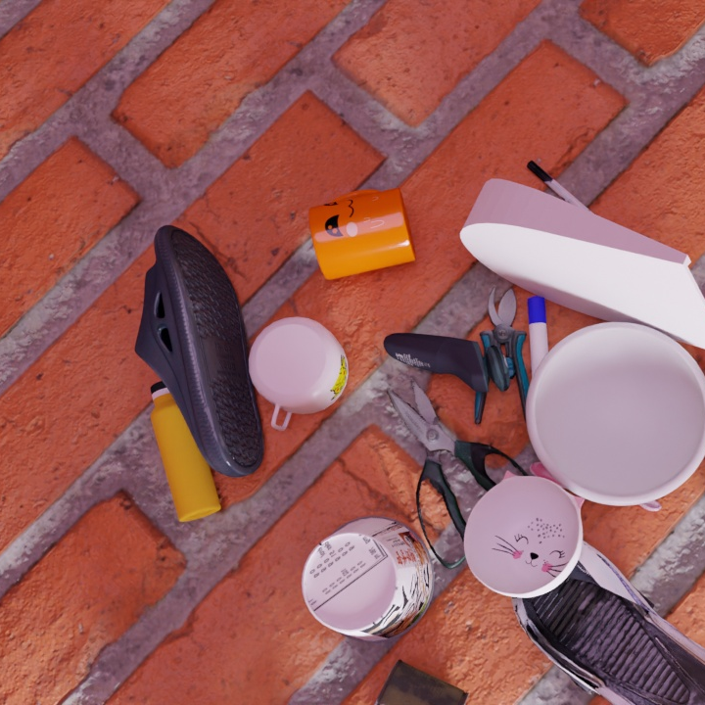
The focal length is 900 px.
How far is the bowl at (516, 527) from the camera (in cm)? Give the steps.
Edges: (523, 476), (523, 598)
True span across the line of sight ≈ 11.6 cm
Span in the image = 598 − 476 = 122 px
Distance = focal length × true span / span in the image = 900 × 11.6 / 122 = 85.6 cm
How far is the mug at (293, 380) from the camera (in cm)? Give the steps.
Edges: (279, 319), (319, 412)
True span across the line of sight ≈ 10.3 cm
Span in the image = √((319 − 279)² + (412 − 319)²) = 101 px
Distance = focal length × true span / span in the image = 900 × 10.3 / 101 = 91.8 cm
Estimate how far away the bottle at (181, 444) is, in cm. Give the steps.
Edges: (161, 382), (200, 518)
True span across the line of sight ≈ 14.6 cm
Span in the image = √((200 − 161)² + (518 − 382)²) = 141 px
Distance = focal length × true span / span in the image = 900 × 14.6 / 141 = 93.2 cm
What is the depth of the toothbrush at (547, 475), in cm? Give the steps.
Edges: (529, 467), (659, 511)
True span across the line of sight ≈ 13.6 cm
Span in the image = √((659 − 529)² + (511 − 467)²) = 137 px
Distance = focal length × true span / span in the image = 900 × 13.6 / 137 = 89.3 cm
